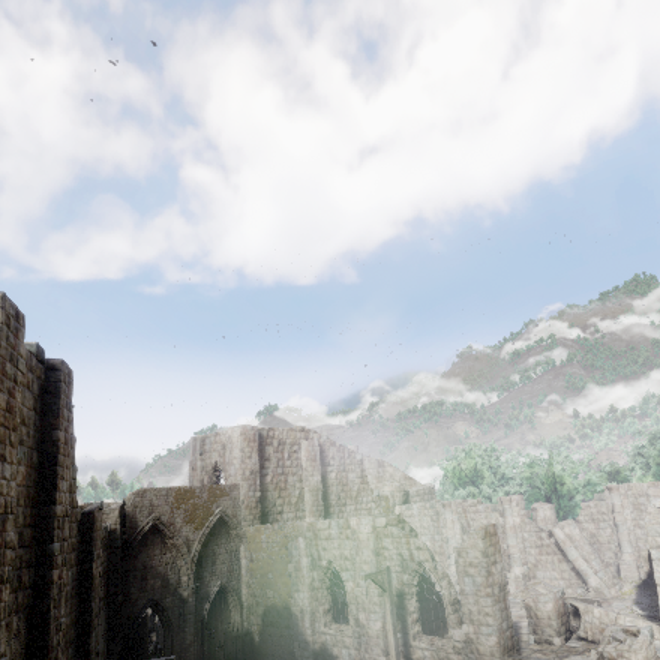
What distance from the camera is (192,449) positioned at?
32.5 metres

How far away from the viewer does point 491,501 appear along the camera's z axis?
43.6 m

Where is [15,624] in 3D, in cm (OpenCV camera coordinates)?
(-712, 680, 1078)

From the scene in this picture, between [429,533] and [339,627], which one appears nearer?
[339,627]

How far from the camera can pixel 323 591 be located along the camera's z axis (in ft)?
73.2

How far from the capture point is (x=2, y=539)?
372 inches

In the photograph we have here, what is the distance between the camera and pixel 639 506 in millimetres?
29049

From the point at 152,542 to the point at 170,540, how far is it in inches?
34.9

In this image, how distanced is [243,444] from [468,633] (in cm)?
1671

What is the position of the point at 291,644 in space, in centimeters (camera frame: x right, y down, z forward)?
(-191, 1606, 2290)

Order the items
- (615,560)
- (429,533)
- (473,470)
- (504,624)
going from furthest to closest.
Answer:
(473,470), (429,533), (615,560), (504,624)

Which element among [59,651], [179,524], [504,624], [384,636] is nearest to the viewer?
[59,651]

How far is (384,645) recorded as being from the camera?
1876 cm

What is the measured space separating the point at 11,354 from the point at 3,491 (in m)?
2.77

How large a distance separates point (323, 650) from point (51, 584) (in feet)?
47.5

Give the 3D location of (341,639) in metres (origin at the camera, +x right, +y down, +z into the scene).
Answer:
(0.55, 14.46, 20.79)

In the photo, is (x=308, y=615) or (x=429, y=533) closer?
(x=308, y=615)

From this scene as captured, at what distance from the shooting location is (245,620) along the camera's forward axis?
2538cm

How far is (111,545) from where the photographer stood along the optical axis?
21.3m

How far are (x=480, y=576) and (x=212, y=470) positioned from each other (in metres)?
19.6

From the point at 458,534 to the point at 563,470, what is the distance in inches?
554

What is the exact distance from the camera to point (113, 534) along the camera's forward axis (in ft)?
70.4

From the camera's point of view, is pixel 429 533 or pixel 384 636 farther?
pixel 429 533
